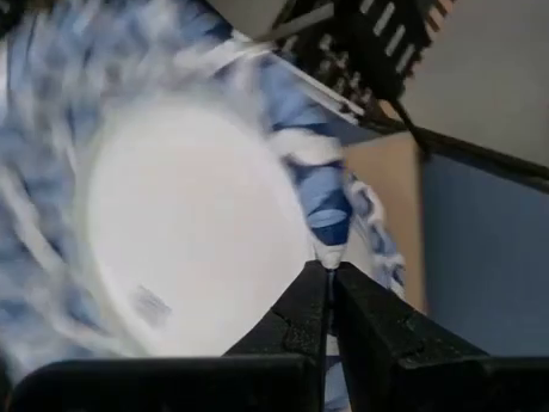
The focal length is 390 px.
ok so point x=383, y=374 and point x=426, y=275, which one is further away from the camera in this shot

Point x=426, y=275.

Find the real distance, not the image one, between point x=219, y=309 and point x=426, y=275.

204 millimeters.

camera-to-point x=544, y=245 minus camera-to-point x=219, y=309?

114 millimeters.

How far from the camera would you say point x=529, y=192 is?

261 millimeters.

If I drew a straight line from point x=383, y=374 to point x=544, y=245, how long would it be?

245 millimeters.

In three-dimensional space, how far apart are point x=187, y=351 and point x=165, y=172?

63 millimeters.

